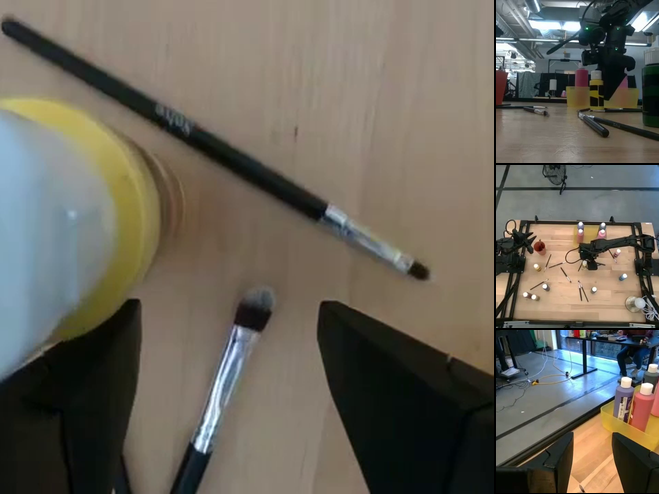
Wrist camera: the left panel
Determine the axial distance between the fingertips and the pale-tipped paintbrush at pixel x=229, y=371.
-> 0.7 inches
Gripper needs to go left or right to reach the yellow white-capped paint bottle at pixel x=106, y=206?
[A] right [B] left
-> B
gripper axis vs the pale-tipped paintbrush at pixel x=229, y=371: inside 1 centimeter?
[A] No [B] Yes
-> A
